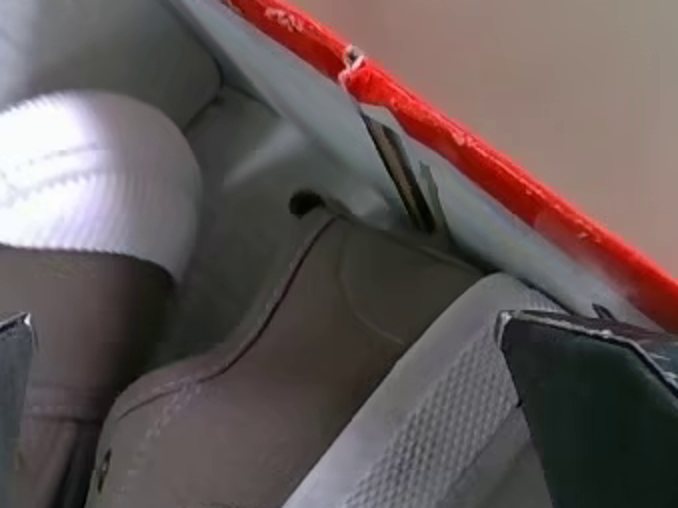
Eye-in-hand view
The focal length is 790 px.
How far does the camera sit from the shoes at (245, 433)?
~12.1 cm

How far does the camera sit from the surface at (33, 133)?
~13.5 cm

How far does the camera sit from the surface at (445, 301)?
~12.8 cm

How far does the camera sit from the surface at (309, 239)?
~14.0 cm

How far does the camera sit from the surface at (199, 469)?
~11.9 cm

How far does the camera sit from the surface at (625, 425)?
~8.0 cm

